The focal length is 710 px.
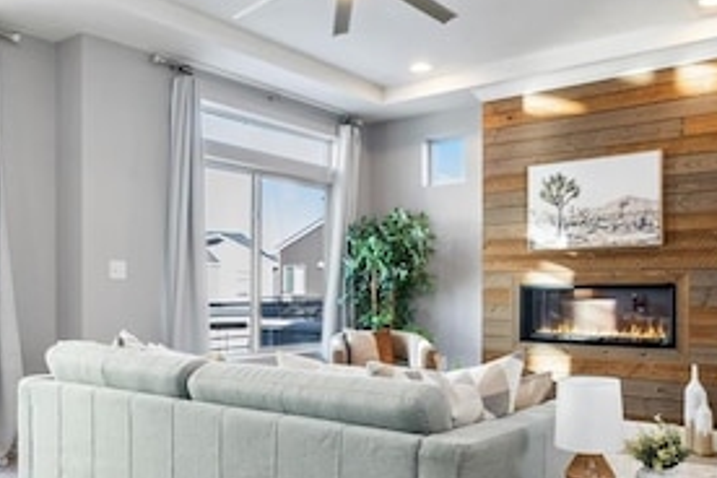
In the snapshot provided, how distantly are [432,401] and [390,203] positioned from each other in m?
5.43

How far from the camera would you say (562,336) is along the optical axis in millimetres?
5794

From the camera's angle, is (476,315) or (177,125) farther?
(476,315)

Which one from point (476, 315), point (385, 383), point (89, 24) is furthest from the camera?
point (476, 315)

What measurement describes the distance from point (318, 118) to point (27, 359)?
3426 millimetres

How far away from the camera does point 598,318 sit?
5.66 metres

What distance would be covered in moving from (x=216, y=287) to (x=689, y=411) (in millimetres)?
3847

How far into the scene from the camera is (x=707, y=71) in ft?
17.0

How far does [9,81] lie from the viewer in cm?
485

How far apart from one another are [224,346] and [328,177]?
1.97 meters

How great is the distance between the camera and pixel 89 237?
15.9ft

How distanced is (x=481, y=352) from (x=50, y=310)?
3.61 meters

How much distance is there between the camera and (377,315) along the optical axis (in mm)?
6620

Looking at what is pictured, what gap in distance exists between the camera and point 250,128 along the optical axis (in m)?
6.40

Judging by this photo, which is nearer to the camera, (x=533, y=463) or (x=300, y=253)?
(x=533, y=463)

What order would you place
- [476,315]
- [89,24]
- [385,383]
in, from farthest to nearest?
[476,315] → [89,24] → [385,383]

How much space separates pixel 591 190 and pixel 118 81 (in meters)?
3.62

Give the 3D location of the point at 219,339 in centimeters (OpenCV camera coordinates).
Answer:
(-121, 89, 606)

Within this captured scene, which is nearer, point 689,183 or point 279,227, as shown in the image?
point 689,183

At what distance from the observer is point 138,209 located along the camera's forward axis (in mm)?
5200

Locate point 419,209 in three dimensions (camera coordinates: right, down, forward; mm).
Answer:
(601, -268, 7110)

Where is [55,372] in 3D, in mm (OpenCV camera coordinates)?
(-1368, 612, 3115)

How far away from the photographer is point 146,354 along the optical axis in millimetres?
2797
